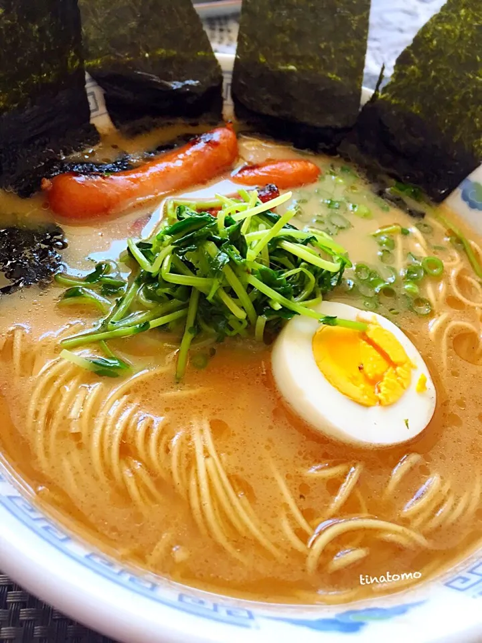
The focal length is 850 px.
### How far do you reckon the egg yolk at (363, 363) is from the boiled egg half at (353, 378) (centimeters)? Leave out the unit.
0.7

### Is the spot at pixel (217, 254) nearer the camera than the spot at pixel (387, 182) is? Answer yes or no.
Yes

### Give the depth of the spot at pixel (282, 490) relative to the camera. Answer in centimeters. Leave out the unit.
23.7

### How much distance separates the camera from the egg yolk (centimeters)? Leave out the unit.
24.9

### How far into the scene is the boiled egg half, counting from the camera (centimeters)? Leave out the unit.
24.6

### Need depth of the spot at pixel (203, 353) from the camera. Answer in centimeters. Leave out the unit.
26.0

